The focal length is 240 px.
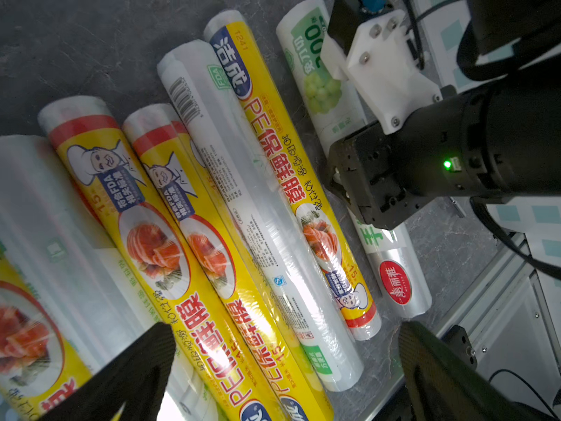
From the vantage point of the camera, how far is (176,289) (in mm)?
171

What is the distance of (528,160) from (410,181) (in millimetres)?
63

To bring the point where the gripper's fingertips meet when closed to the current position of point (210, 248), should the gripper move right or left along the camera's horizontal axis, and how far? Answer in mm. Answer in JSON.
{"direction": "left", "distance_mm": 54}

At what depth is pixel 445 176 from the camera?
0.438 ft

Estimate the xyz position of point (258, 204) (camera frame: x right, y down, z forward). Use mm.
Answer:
(-17, -5, 186)

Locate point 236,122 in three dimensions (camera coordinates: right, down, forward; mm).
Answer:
(-34, -64, 181)

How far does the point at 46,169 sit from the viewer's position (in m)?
0.145

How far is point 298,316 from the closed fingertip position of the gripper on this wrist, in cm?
11.6

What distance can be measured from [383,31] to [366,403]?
350mm

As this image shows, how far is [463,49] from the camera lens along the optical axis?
0.398 feet

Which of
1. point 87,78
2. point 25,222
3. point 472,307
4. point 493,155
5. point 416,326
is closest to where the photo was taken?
point 416,326

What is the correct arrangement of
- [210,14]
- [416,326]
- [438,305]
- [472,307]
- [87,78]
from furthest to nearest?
1. [472,307]
2. [438,305]
3. [210,14]
4. [87,78]
5. [416,326]

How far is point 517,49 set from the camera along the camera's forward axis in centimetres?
8.7

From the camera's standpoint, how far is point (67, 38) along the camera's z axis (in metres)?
0.178

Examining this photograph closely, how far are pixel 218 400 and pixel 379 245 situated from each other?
0.632 feet

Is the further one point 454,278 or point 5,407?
point 454,278

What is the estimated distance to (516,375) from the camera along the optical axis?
393 mm

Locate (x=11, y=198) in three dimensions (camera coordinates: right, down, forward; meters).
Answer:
(-0.154, -0.006, 0.136)

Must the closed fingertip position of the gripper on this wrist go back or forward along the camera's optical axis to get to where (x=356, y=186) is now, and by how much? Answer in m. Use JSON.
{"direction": "forward", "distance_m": 0.077}

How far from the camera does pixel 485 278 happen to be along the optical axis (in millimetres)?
370

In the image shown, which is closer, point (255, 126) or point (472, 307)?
point (255, 126)

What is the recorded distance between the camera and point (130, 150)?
0.172m

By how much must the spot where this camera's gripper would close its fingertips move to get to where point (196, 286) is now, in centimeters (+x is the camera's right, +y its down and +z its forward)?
(-6.4, 0.6, 8.3)

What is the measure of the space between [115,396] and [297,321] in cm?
15.5

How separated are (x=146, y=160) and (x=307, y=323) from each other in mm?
178

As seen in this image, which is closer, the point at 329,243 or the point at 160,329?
the point at 160,329

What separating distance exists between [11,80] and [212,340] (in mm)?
228
